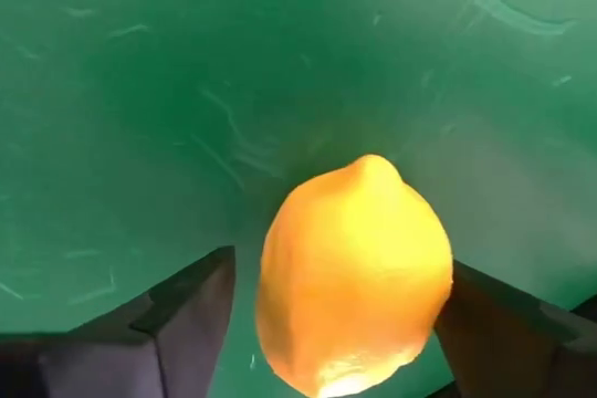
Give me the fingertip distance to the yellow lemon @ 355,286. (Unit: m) 0.032 metres
